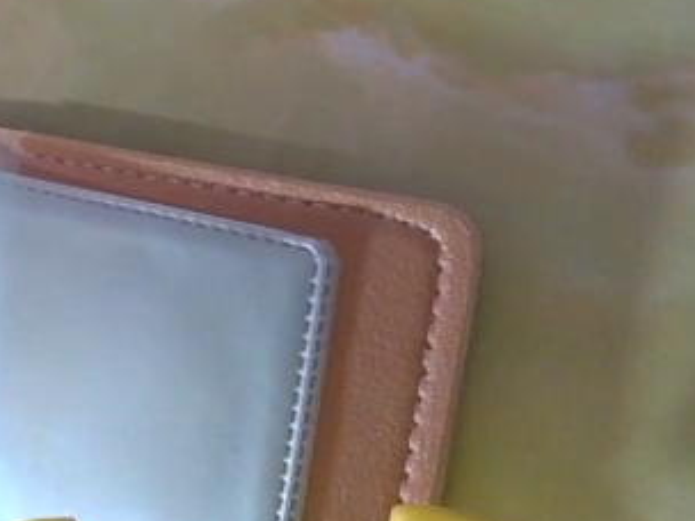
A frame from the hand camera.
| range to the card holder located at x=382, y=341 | 4.1 inches |
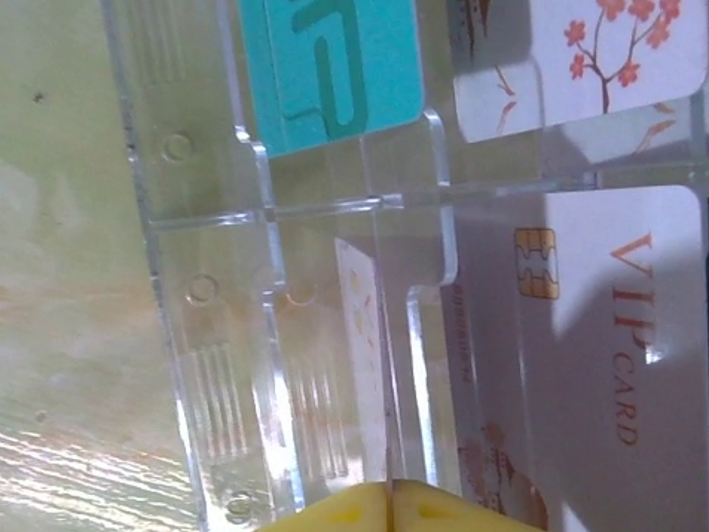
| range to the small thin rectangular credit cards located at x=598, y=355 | 2.9 inches |
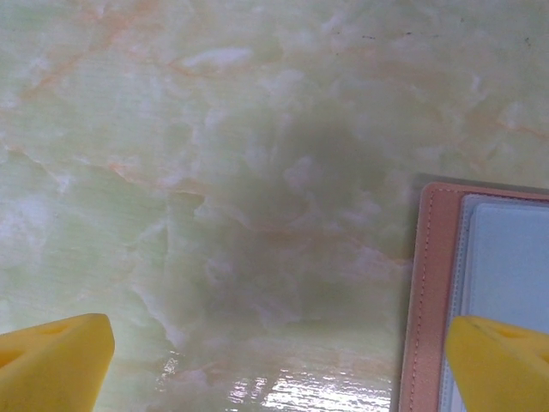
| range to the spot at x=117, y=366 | 5.5 inches |
